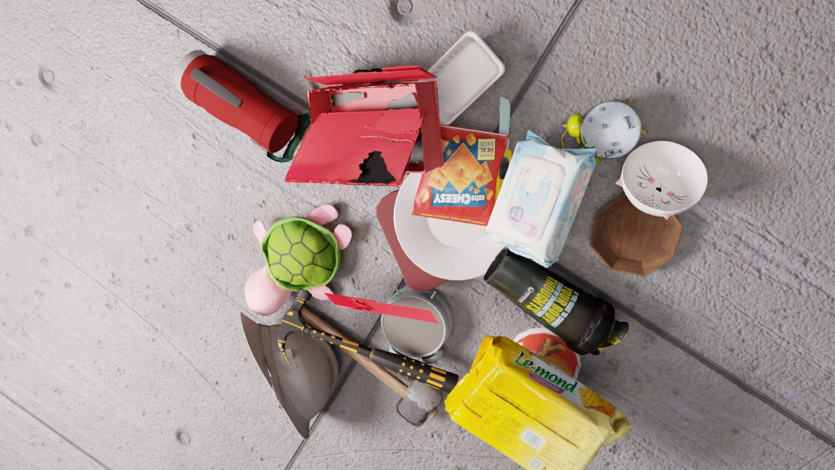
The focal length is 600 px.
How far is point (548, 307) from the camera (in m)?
0.89
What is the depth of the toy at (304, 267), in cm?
105.3
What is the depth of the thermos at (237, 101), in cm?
97.8
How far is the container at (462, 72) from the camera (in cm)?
90.7
